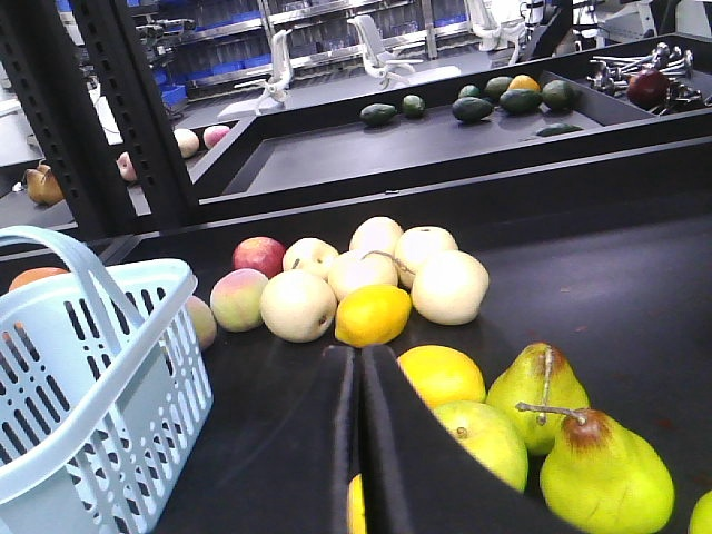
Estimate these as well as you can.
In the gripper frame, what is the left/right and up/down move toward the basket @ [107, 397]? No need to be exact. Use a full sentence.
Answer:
The sideways and vertical offset from the gripper's axis to the basket @ [107, 397] is 157 mm to the left and 146 mm down.
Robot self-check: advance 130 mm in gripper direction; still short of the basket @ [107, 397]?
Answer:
Yes
